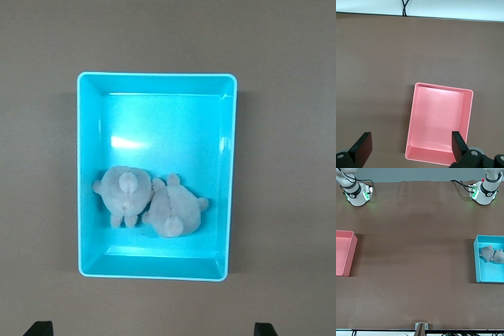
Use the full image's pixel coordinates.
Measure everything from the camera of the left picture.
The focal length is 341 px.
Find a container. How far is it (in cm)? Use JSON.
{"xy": [154, 123], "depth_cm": 61.5}
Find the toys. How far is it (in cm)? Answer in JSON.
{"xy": [153, 201], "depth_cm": 59.2}
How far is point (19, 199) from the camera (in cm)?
64.1
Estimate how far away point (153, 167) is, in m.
0.627
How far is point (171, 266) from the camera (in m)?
0.605
